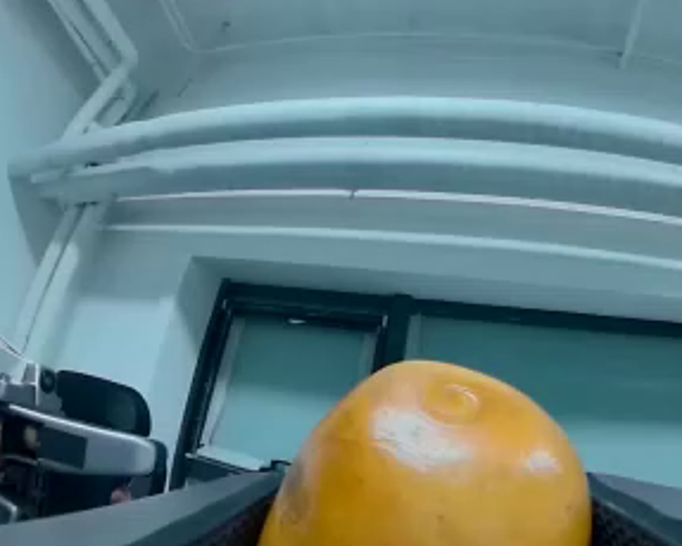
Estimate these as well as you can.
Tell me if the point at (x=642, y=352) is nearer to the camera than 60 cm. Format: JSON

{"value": false}

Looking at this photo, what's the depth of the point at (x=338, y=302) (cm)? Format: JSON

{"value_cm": 169}

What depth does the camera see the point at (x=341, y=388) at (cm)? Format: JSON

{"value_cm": 157}

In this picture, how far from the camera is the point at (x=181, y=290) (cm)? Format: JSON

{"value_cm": 164}

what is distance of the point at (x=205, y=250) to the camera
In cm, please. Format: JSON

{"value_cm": 168}

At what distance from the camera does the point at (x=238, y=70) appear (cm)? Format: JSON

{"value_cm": 217}

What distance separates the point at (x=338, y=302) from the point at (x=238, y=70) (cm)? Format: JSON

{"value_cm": 163}

